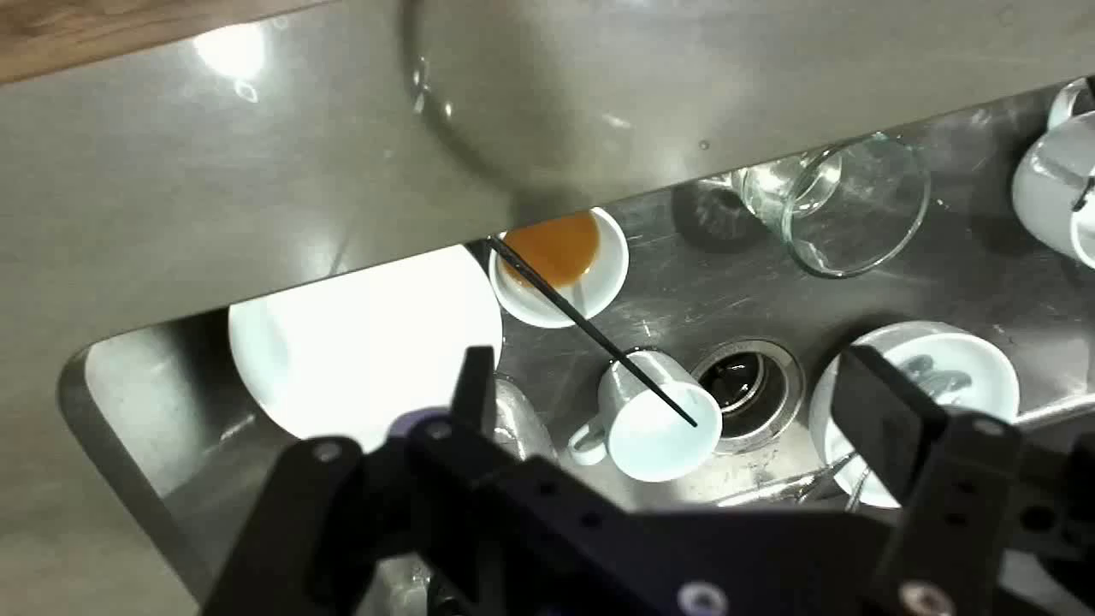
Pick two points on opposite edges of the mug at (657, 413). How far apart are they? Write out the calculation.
Physical size ≈ 9.8 cm
Edge pixels: (626, 474), (682, 367)
Size in the image = sqrt((682 - 626)^2 + (474 - 367)^2) = 121 px
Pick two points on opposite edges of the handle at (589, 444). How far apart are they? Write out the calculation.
Physical size ≈ 3.4 cm
Edge pixels: (574, 460), (603, 431)
Size in the image = sqrt((603 - 574)^2 + (460 - 431)^2) = 41 px
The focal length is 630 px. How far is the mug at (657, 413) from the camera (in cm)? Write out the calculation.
Distance from the camera = focal length * physical size / size in the image = 630 * 9.8 / 121 = 51.0 cm
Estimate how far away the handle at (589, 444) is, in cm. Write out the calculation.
Distance from the camera = focal length * physical size / size in the image = 630 * 3.4 / 41 = 52.2 cm
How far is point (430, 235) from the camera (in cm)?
25.7
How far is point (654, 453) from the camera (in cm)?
50.9
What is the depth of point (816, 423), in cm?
57.9
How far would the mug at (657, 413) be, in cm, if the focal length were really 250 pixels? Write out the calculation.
Distance from the camera = focal length * physical size / size in the image = 250 * 9.8 / 121 = 20.2 cm
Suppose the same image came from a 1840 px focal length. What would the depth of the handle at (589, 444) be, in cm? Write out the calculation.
Distance from the camera = focal length * physical size / size in the image = 1840 * 3.4 / 41 = 152.6 cm
